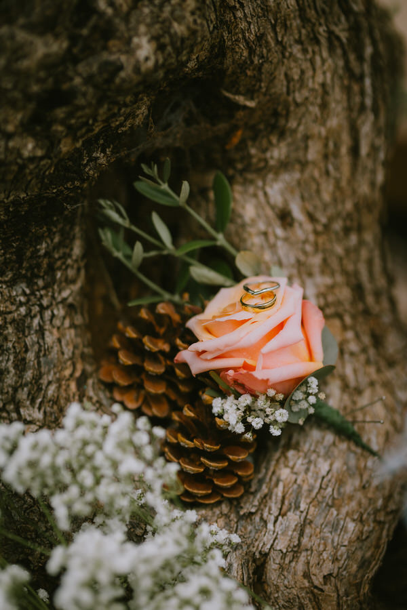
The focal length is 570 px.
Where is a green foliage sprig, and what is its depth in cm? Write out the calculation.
Position in the image: (165, 236)
Endpoints: (102, 211), (259, 261)
Size in pixels = √((259 − 102)² + (261 − 211)²) = 165 px
Actual size ≈ 9.2 cm
Distance = focal length × actual size ÷ size in pixels = 570 × 9.2 ÷ 165 = 31.8 cm
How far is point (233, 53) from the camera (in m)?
0.282
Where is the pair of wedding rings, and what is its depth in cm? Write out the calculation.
Position in the image: (258, 293)
Endpoints: (240, 303), (279, 287)
Size in pixels = √((279 − 240)² + (303 − 287)²) = 42 px
Actual size ≈ 2.1 cm
Distance = focal length × actual size ÷ size in pixels = 570 × 2.1 ÷ 42 = 28.5 cm
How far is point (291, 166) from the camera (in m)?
0.345
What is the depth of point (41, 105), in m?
0.233
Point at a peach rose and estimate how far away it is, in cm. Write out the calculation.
Position in the image: (258, 339)
Endpoints: (178, 354), (320, 335)
Size in pixels = √((320 − 178)² + (354 − 335)²) = 143 px
Actual size ≈ 6.6 cm
Distance = focal length × actual size ÷ size in pixels = 570 × 6.6 ÷ 143 = 26.3 cm
